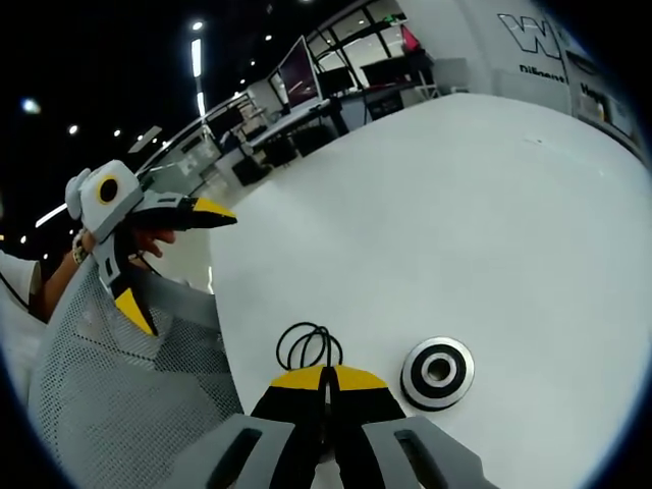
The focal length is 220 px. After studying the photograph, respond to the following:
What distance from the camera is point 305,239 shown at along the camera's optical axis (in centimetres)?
25.8

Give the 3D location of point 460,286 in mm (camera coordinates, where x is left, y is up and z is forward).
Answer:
(-99, -21, 139)

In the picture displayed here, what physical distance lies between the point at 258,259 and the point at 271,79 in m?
5.668

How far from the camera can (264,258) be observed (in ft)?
0.875

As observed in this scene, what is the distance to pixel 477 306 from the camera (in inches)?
4.85

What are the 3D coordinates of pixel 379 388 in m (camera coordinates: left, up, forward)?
(-0.021, -0.053, 0.075)

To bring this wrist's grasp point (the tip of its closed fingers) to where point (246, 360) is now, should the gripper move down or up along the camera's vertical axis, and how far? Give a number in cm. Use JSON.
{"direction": "down", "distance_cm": 3.0}

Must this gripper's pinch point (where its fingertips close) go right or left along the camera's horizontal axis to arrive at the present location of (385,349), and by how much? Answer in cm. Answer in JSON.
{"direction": "right", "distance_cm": 3.5}

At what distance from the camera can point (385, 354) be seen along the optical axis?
131 mm

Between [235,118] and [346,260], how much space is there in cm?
367.3

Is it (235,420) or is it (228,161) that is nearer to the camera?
(235,420)

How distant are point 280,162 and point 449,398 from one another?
366.4 centimetres

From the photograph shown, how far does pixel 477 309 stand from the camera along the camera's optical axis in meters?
0.122

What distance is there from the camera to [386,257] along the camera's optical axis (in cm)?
18.9

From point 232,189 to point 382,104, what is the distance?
2826mm

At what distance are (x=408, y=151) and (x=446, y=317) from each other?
0.308m

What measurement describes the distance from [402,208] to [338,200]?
0.098 metres

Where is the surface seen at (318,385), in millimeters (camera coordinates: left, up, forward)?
(4, -53, 79)

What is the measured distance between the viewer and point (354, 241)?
0.722 feet

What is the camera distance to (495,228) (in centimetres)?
15.5

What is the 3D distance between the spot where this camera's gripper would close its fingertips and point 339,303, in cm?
5.7

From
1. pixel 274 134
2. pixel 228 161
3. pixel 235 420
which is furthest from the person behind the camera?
pixel 228 161

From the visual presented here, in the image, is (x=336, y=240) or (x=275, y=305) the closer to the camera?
(x=275, y=305)

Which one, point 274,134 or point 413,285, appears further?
point 274,134

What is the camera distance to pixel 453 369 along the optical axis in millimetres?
90

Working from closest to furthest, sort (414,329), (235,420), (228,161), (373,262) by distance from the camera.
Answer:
1. (235,420)
2. (414,329)
3. (373,262)
4. (228,161)

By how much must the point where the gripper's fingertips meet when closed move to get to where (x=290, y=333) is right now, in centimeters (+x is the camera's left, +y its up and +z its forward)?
(3.6, -0.1, 4.8)
